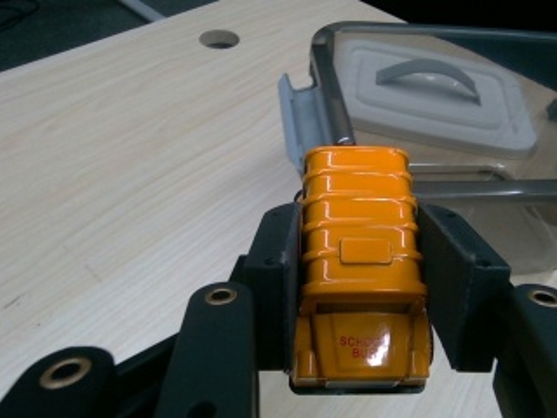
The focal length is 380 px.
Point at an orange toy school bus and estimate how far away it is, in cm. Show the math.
Location: (359, 253)
Edge pixels: (303, 267), (418, 267)
Apparent size = 418 − 303 = 115 px
Actual size ≈ 2.8 cm
Distance from the camera = focal length × actual size ÷ apparent size = 380 × 2.8 ÷ 115 = 9.3 cm
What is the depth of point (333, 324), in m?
0.090
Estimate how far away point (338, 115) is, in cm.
19.7
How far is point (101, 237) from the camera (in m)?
0.281
